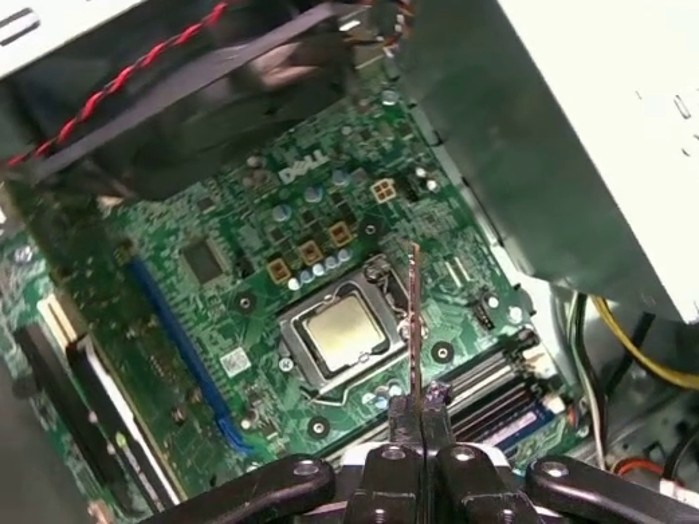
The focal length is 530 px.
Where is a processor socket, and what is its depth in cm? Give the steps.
Position in the image: (340, 333)
Opposite edges: (296, 360), (404, 295)
Size in the image = √((404 - 296)² + (360 - 295)²) = 126 px
Physical size ≈ 6.4 cm
Depth = focal length · physical size / size in the image = 530 · 6.4 / 126 = 26.9 cm
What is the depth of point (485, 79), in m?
0.184
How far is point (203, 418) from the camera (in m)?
0.247
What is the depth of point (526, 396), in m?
0.272
